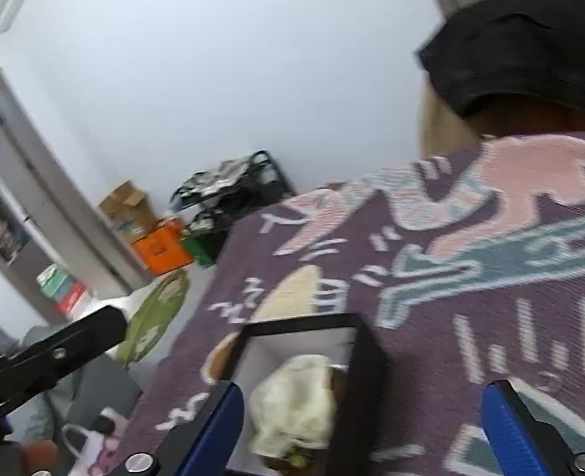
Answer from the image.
Measured in 3D, the distance from the blanket at <478, 295> to the box at <371, 393> is 11.6 cm.
For the blanket at <478, 295> versus the box at <371, 393>, closer to the camera is the box.
Comparing point <220, 337> with point <207, 168>, the object at greater depth is point <207, 168>.
Ranking point <94, 266> and point <205, 172> by depth, the farther comes out as point <94, 266>.
The range from the camera to point <490, 144> is 36.3 cm.
The photo places point <325, 344> at a depth of 26.0 cm.
The estimated depth of point <72, 85> from the camera is 200.5 cm.
